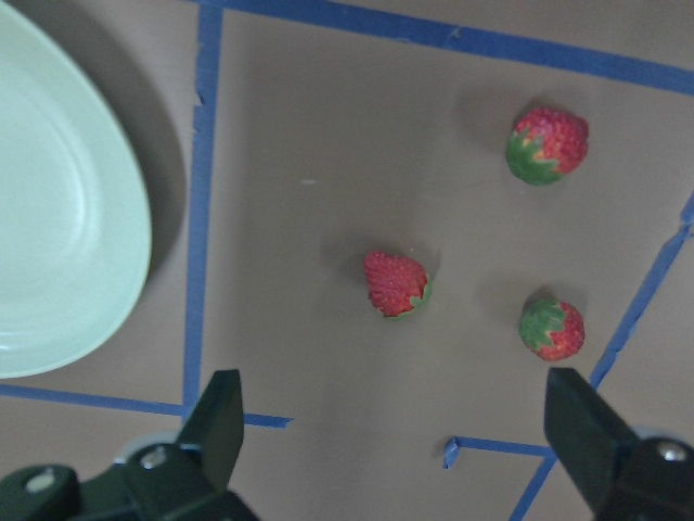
In the wrist camera view, aligning the jaws with the strawberry located at (548, 141) takes a move of 6.4 centimetres right and 7.5 centimetres up.
The axial distance from the jaws to the strawberry located at (548, 141) is 6.1 centimetres.
My fingers reach the plate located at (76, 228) once I move 14.7 centimetres left, 3.5 centimetres up and 8.9 centimetres forward.
